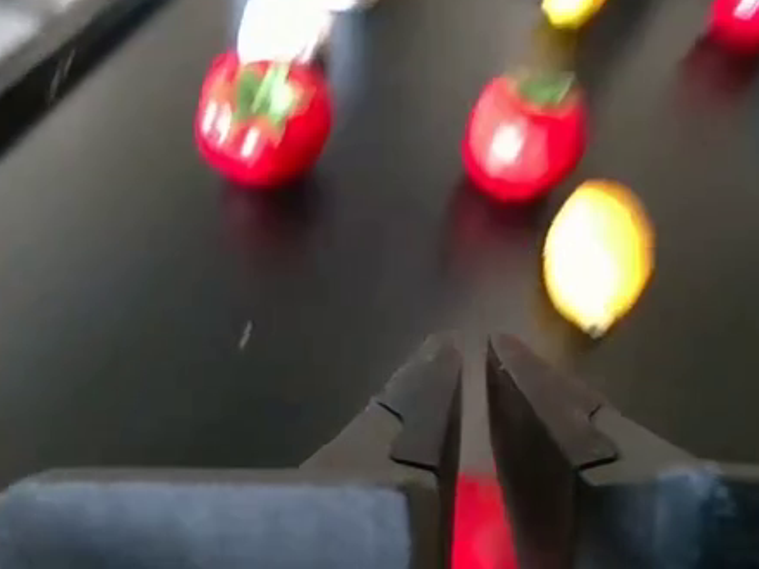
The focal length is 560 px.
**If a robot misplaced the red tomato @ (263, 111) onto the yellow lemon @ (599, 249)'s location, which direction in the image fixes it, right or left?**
left

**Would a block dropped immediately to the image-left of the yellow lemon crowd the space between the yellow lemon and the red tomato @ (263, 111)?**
yes

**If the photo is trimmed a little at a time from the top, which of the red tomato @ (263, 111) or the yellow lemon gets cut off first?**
the red tomato

